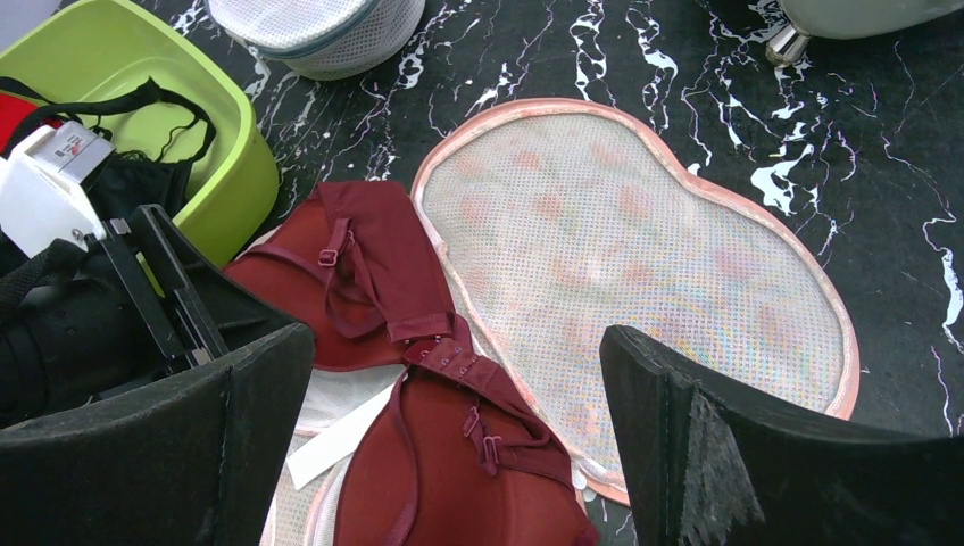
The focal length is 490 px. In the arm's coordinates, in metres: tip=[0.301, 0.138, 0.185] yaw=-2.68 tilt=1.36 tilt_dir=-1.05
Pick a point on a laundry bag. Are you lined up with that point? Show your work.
Laundry bag: pixel (332, 36)
Where the gripper would land, going straight down: (527, 418)
Gap right in the image ≈ -0.125 m
Gap up in the image ≈ 0.279 m
Image right, in the arm's axes = (cos(yaw), sin(yaw)) = (cos(-2.68), sin(-2.68)) = (-0.895, -0.445)
Image up, in the arm's axes = (-sin(yaw), cos(yaw)) = (0.445, -0.895)
Move = gap right × image right + gap up × image up = -0.125 × (-0.895, -0.445) + 0.279 × (0.445, -0.895) = (0.236, -0.194) m
Goal = tip + move = (0.301, 0.138) + (0.236, -0.194) = (0.537, -0.056) m
Distance to move = √(0.236² + (-0.194)²) = 0.306 m
Lined up (within 0.02 m)? 0.306 ≥ 0.02, so no
